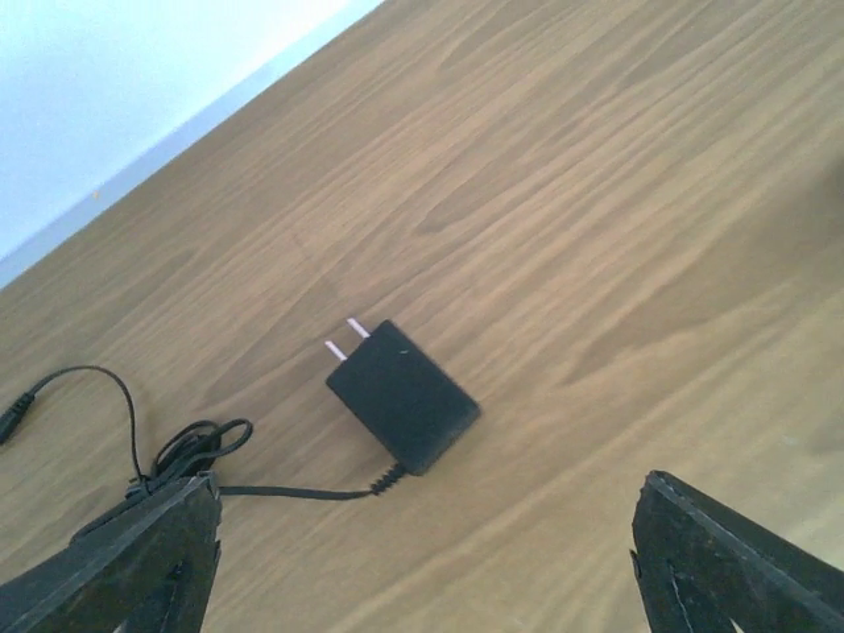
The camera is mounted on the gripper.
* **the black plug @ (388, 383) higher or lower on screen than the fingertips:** Higher
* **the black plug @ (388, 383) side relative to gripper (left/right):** Left
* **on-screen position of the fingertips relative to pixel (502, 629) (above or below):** Above
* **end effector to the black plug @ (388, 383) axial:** 3.5 in
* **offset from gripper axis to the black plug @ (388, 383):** 0.5 in left, 1.2 in down
